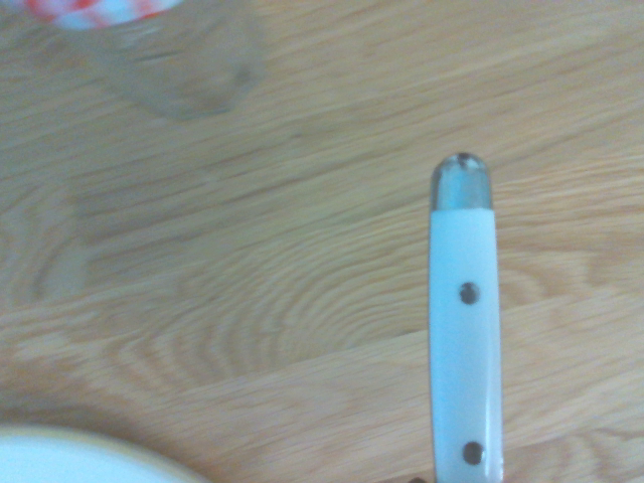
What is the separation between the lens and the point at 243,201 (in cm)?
23.9

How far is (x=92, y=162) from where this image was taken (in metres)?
0.24

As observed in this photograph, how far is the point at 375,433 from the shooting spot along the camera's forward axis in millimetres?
226

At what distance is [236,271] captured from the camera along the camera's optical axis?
235 millimetres

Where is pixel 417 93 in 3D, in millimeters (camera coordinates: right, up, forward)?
(37, 56, 241)

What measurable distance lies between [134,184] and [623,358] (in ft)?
0.64

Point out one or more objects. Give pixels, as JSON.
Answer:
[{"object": "white handle", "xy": [463, 333]}]

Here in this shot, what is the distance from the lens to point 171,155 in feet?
0.79

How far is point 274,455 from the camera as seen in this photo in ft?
0.74

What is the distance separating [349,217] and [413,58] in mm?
68

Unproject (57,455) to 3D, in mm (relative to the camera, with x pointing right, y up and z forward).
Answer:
(-94, -78, 218)

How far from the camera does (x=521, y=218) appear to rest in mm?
233

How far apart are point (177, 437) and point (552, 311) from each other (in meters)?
0.15

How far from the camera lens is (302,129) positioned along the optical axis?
0.24 meters

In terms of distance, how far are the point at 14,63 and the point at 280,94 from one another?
0.352 feet
